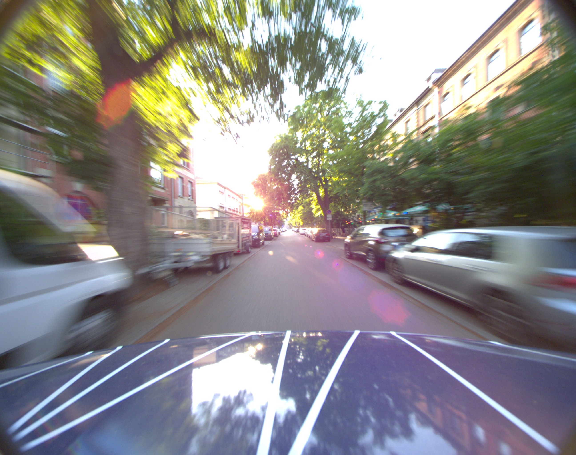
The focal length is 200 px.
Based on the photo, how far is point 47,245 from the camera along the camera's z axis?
2023 millimetres

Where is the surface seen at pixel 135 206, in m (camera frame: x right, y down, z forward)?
(-3.55, -0.54, 4.68)

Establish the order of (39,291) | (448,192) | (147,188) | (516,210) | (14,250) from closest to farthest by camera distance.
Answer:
(14,250), (39,291), (147,188), (516,210), (448,192)

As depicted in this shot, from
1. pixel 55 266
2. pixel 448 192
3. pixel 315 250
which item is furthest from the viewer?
pixel 315 250

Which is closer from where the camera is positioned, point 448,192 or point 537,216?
point 537,216

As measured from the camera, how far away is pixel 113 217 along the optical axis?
4.39m

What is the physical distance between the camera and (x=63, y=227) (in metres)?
3.77

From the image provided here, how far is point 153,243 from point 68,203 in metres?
2.54

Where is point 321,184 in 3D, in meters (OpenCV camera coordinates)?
(4.09, -5.72, 25.38)

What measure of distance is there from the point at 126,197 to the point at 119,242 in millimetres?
996

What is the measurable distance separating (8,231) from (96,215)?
3185mm

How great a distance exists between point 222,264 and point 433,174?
372 inches

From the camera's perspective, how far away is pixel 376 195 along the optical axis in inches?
409

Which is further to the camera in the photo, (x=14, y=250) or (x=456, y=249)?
(x=456, y=249)

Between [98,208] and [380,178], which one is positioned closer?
[98,208]

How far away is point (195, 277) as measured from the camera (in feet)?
23.3

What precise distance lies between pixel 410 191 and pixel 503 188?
10.0ft

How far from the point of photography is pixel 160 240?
653cm

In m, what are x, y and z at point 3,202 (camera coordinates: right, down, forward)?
(-2.49, -0.24, 1.76)

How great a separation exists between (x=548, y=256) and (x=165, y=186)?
22.6 meters

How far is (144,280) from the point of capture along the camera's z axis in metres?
4.47

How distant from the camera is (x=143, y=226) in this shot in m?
4.90

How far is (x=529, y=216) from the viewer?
7.79m
